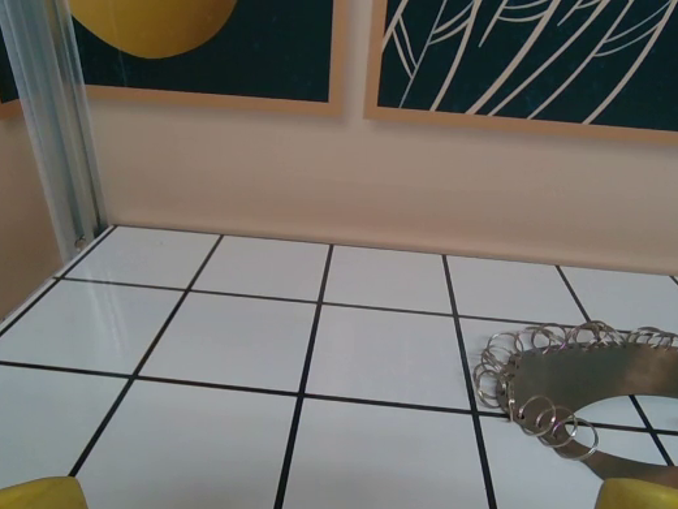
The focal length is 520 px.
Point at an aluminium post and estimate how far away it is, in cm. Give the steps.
Position in the image: (50, 117)
Edge pixels: (29, 132), (87, 116)
Span in pixels = √((87 − 29)² + (132 − 116)²) = 60 px
True span ≈ 5.0 cm
Depth = focal length × true span ÷ span in pixels = 520 × 5.0 ÷ 60 = 43.3 cm
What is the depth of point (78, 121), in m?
0.457
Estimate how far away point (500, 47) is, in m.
0.406
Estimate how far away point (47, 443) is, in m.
0.257
